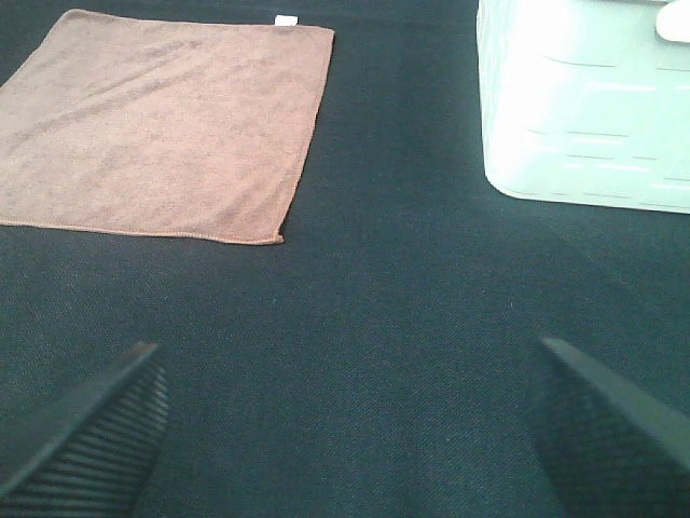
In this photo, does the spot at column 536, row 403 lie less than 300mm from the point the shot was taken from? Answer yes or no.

yes

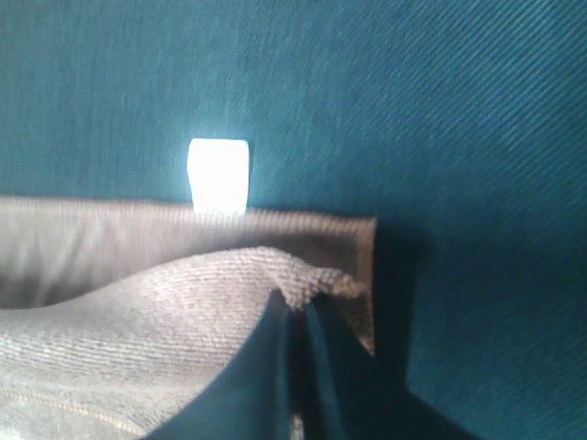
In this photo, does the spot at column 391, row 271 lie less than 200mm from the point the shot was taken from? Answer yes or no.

yes

